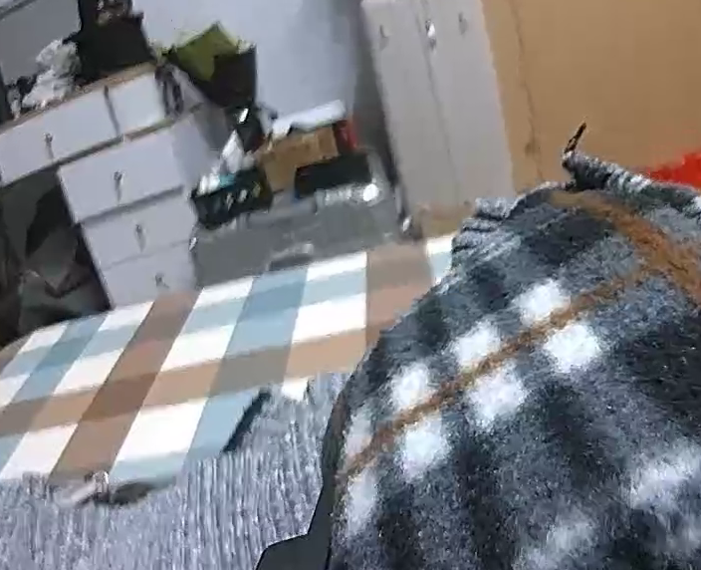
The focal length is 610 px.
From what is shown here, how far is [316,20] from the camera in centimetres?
174.1

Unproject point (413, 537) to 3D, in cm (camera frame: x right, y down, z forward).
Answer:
(0.7, 3.0, 6.7)

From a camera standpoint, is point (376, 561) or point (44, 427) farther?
point (44, 427)

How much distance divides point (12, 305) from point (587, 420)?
203.0cm

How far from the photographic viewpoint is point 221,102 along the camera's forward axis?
1.614 m

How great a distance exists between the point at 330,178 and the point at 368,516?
1289 mm

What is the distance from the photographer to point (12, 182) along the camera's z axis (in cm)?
148.2

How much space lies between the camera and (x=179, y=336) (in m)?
0.583

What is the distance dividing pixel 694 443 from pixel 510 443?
0.070 feet

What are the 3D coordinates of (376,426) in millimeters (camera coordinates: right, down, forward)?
(4, 20, 85)

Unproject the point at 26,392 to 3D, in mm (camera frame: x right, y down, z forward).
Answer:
(-336, 102, 560)

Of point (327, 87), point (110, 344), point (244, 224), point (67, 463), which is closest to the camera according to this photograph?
point (67, 463)

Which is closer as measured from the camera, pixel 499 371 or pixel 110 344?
pixel 499 371

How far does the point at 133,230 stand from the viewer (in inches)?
60.96

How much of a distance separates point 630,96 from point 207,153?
134.7 cm

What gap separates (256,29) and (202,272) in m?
0.850

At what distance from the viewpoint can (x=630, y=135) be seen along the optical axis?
1.866 metres

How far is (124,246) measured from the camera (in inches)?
61.54

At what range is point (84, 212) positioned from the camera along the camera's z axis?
1516 millimetres

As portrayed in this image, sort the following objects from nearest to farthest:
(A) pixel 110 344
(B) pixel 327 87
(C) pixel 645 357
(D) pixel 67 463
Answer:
1. (C) pixel 645 357
2. (D) pixel 67 463
3. (A) pixel 110 344
4. (B) pixel 327 87

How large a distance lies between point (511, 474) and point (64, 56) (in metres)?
1.760

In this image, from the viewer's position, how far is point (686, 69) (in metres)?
1.760

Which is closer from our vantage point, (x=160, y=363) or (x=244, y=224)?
(x=160, y=363)
